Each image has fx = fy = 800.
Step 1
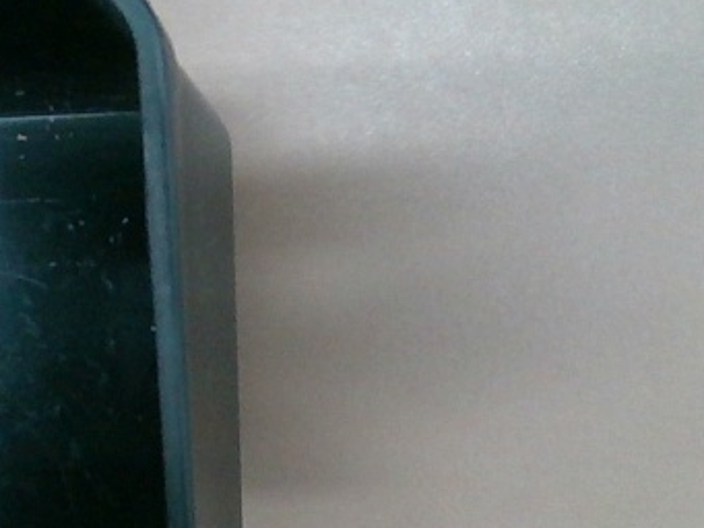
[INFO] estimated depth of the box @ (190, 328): 0.131 meters
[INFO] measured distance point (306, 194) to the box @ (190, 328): 0.148 meters
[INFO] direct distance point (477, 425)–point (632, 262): 0.077 meters
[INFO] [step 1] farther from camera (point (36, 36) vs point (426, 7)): Point (426, 7)
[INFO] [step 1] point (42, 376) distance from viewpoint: 0.226 meters
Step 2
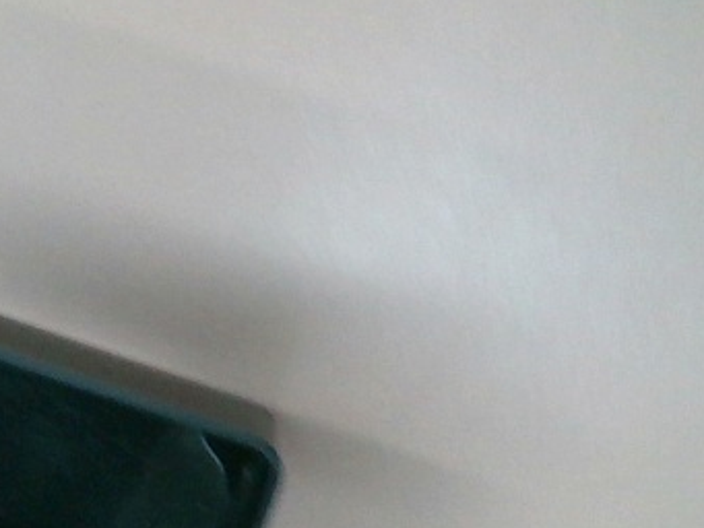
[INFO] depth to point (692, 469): 0.405 meters
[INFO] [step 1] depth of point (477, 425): 0.291 meters
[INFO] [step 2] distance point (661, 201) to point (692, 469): 0.131 meters
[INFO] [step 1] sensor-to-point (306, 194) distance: 0.274 meters
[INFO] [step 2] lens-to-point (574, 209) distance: 0.401 meters
